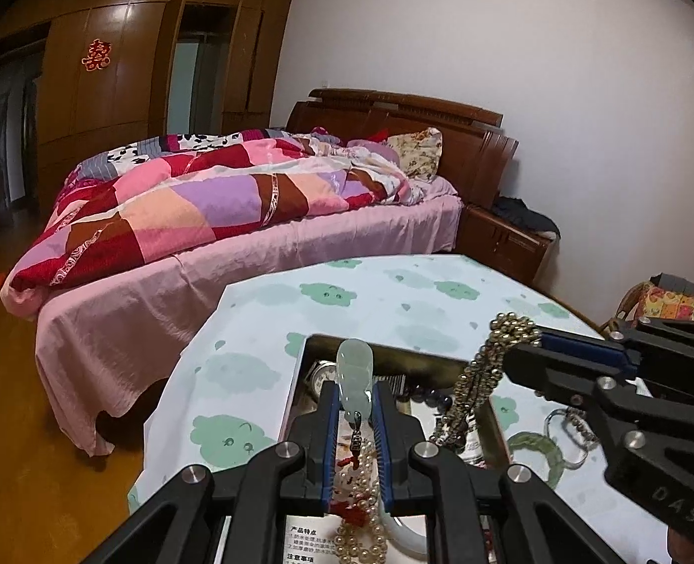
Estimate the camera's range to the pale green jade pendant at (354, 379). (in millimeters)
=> 126mm.
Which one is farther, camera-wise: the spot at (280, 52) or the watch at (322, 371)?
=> The spot at (280, 52) is more distant.
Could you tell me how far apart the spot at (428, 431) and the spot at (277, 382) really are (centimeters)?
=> Close to 13.1cm.
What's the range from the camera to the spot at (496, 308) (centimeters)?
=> 40.4cm or so.
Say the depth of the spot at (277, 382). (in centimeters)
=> I'd say 24.0cm.
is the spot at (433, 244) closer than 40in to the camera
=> No
